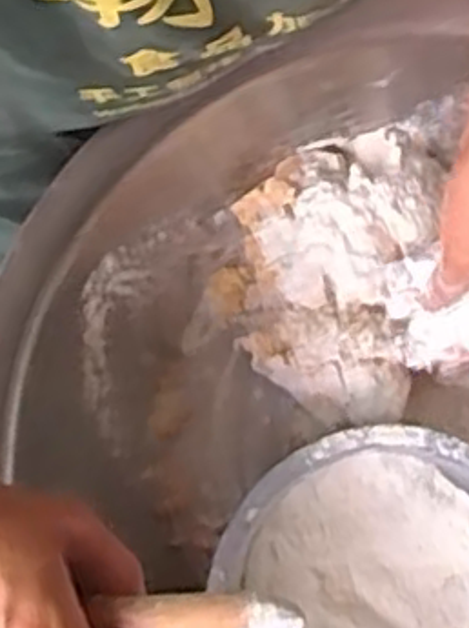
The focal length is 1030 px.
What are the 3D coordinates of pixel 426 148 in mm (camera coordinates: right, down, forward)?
(120, -103, 635)

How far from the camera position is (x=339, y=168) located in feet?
2.01

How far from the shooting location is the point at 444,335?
56.3 cm

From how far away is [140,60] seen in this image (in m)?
0.41

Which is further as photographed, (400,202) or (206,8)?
(400,202)

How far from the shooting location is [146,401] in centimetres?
64.5

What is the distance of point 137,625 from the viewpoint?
47.4cm

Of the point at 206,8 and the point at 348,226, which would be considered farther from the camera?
the point at 348,226

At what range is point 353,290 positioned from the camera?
0.59 metres

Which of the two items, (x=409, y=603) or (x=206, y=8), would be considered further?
(x=409, y=603)

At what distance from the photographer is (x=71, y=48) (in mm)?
400

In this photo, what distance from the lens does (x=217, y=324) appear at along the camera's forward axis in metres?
0.66

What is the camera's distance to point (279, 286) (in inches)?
23.95

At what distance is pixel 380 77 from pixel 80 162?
18.1 cm

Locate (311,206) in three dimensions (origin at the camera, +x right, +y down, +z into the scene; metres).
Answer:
(0.044, -0.062, 0.596)

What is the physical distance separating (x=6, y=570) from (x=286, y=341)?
214 millimetres

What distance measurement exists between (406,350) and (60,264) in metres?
0.19

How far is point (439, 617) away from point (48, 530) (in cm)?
25.5

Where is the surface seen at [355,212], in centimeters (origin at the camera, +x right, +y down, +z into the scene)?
(6.9, -5.8, 58.9)

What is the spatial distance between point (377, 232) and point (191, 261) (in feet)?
0.39

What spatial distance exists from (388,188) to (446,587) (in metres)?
0.23
